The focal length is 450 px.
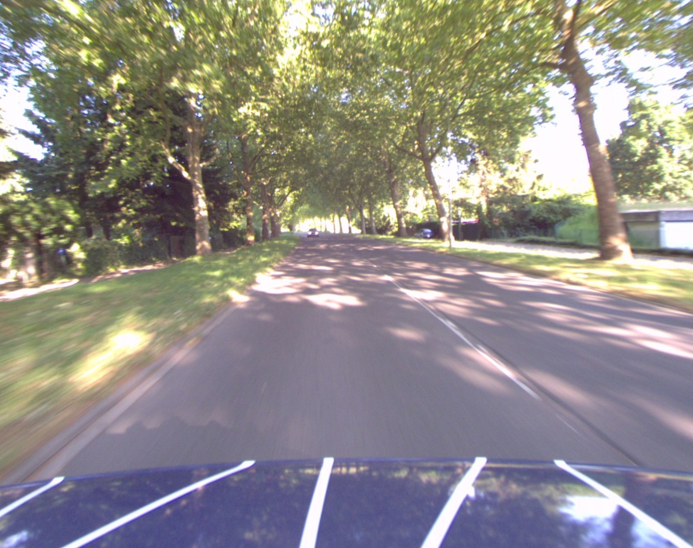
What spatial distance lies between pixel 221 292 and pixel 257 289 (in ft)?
5.02

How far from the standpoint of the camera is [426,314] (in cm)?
821

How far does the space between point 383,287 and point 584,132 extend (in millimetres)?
7557

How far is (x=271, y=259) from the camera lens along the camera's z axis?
19.9 metres

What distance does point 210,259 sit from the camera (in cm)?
2045

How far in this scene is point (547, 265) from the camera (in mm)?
13894

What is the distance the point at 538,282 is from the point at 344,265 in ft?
25.7

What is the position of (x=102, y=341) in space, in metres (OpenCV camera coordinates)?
(-3.34, 0.89, 6.10)

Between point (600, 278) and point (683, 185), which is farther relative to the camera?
point (683, 185)

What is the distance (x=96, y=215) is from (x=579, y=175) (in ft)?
133

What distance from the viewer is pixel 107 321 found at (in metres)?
7.33

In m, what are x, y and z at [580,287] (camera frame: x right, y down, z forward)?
(5.15, 0.25, 10.27)

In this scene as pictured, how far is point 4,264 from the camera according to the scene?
56.3 feet

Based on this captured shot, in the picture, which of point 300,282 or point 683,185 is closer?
point 300,282

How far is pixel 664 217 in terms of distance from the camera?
26310 mm

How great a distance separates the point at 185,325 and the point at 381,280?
21.6 ft

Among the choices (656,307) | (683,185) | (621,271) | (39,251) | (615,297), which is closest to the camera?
(656,307)

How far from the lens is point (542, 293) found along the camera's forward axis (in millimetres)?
10100

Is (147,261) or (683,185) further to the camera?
(683,185)

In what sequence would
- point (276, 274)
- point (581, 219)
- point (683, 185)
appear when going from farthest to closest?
point (683, 185), point (581, 219), point (276, 274)

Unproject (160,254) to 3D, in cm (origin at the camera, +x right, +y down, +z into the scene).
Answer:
(-1255, -132, 2972)

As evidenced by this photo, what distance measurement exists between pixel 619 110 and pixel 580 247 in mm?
15596

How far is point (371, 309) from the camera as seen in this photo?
8.81m
